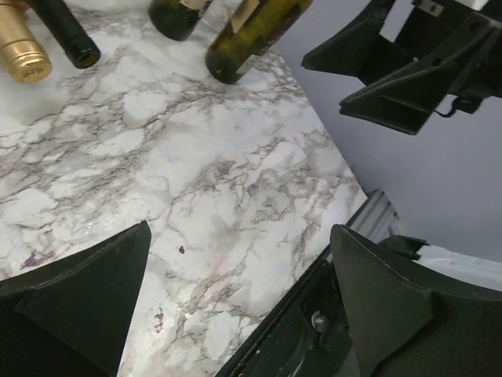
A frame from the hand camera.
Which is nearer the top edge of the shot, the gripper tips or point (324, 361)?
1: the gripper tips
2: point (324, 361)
1
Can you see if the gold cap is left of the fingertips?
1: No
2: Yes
2
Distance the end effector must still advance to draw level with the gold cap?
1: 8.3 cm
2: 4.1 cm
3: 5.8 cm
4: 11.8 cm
4
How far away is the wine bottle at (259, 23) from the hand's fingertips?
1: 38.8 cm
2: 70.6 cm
1
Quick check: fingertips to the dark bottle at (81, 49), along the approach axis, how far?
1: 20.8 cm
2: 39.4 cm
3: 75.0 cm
1
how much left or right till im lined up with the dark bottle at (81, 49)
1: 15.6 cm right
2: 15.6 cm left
2
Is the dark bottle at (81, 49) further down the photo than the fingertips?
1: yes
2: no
2
